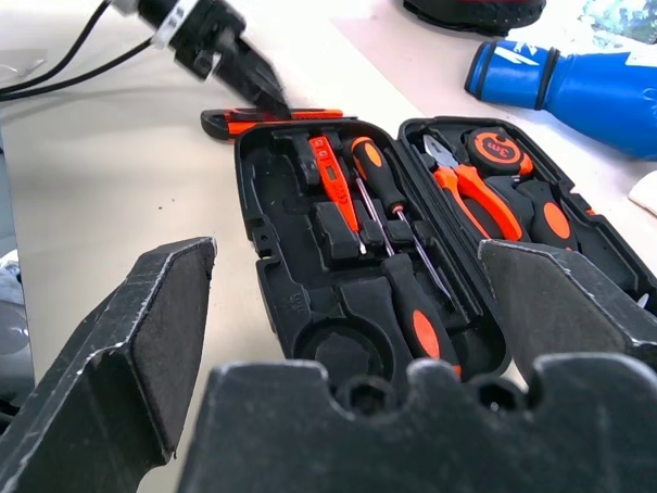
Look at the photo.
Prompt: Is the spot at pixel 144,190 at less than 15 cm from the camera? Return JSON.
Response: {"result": false}

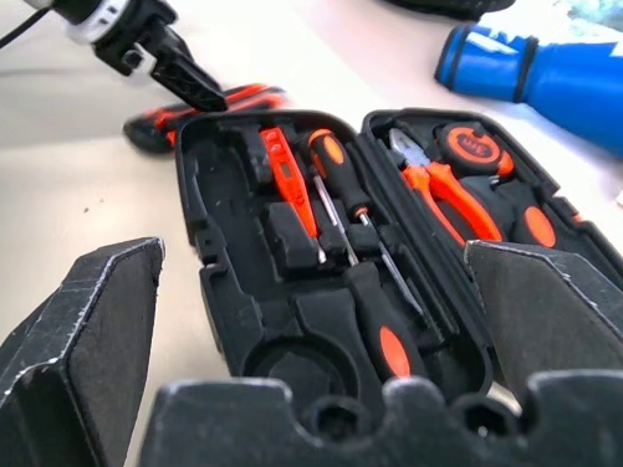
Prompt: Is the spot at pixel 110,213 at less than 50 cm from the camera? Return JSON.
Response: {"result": true}

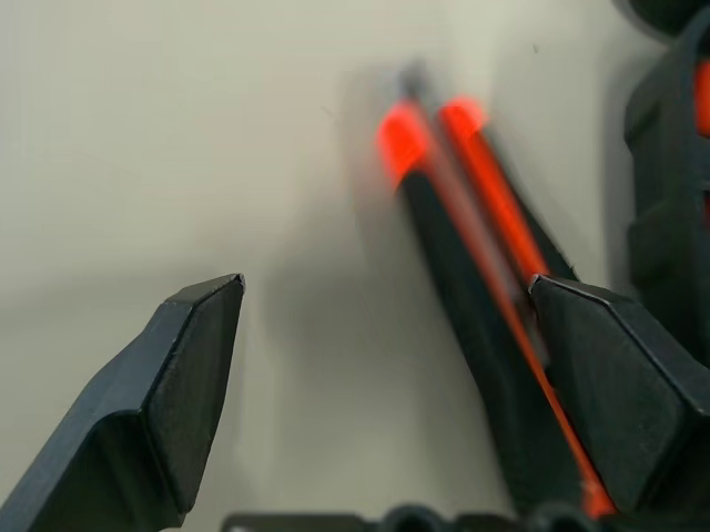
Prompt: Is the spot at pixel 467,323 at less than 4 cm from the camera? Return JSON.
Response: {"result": false}

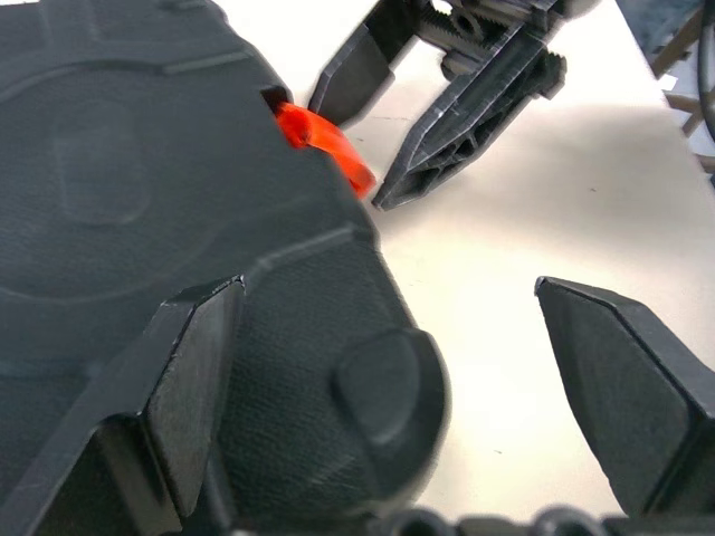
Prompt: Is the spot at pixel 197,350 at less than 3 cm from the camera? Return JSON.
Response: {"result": false}

